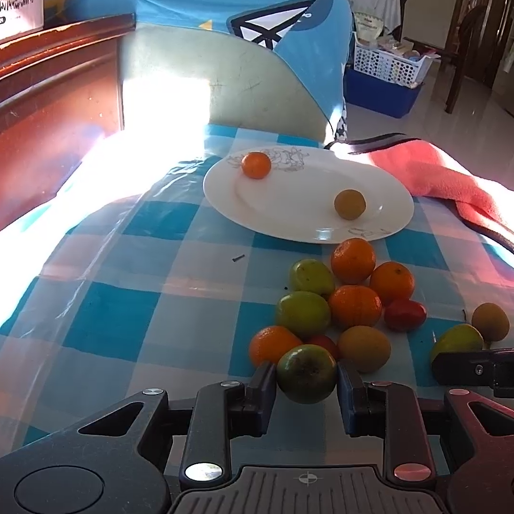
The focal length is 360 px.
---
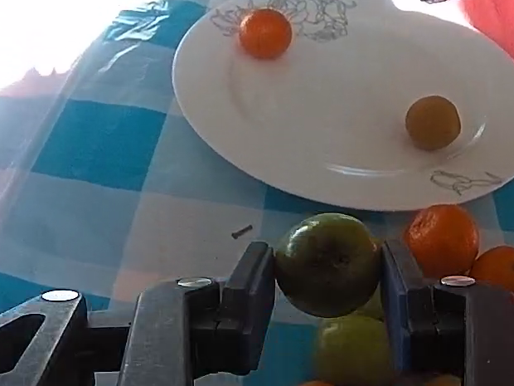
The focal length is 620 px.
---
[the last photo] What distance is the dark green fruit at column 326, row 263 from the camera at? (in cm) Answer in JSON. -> {"value_cm": 14.1}
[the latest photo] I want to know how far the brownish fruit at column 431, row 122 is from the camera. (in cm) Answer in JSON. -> {"value_cm": 30.6}
